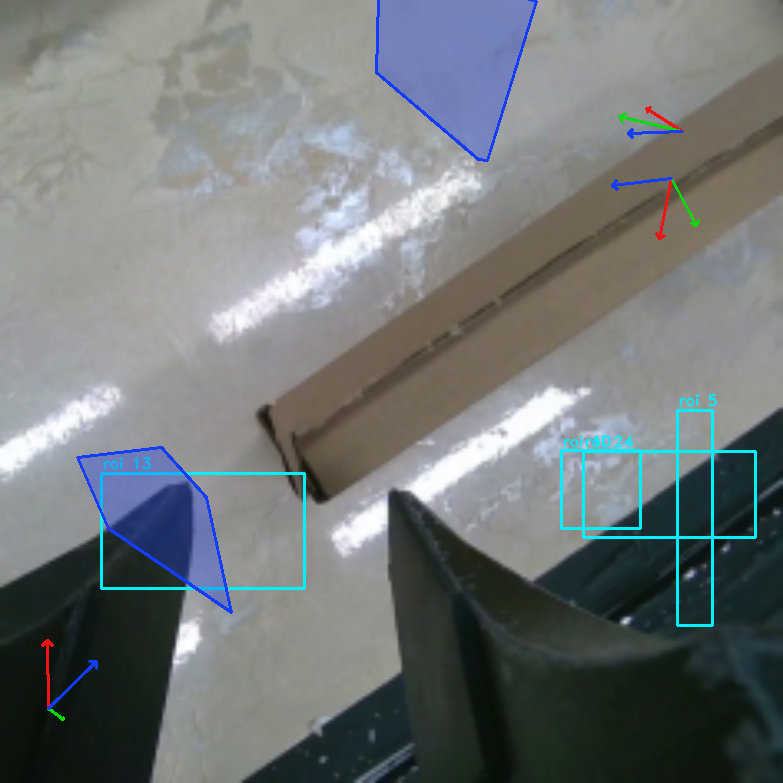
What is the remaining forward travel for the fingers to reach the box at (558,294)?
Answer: 0.062 meters.
